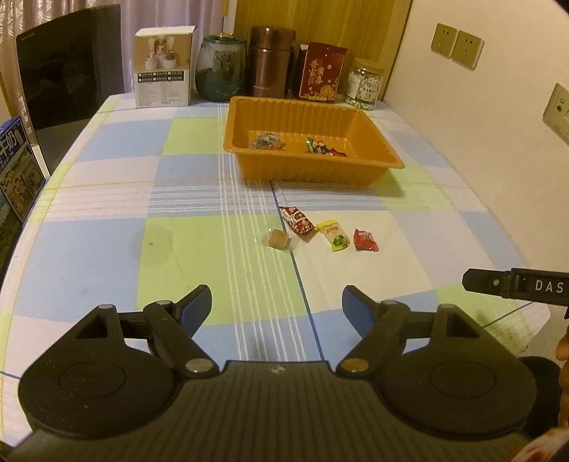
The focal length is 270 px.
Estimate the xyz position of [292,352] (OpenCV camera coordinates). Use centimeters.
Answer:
(1.4, 12.0, 23.0)

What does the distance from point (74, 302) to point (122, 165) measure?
0.245 m

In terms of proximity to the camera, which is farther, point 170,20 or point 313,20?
point 170,20

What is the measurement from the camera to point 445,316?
77 millimetres

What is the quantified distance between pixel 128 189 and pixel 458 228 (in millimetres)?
537

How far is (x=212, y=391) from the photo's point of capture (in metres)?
0.050

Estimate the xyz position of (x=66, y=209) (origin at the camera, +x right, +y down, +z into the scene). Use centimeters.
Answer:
(-30.6, -2.2, 29.5)

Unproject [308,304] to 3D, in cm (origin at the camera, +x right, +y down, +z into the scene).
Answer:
(3.2, 8.3, 26.7)

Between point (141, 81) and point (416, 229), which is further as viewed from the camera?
point (141, 81)

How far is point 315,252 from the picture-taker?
31.6cm

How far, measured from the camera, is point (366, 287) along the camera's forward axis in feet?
0.950

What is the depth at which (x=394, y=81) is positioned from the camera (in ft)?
2.322

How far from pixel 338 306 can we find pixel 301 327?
47 mm

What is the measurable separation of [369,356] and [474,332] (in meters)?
0.039

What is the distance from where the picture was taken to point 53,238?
0.847 feet

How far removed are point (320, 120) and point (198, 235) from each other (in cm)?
34.5

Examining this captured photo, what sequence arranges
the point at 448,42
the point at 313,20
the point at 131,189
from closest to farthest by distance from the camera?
the point at 131,189
the point at 448,42
the point at 313,20

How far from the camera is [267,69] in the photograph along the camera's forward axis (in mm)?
559

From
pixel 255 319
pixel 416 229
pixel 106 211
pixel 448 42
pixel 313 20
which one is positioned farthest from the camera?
pixel 313 20

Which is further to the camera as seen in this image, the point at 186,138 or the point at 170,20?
the point at 170,20

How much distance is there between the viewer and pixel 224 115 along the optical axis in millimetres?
535

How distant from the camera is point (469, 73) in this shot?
1.402 ft

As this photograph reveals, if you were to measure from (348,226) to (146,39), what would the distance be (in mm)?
543
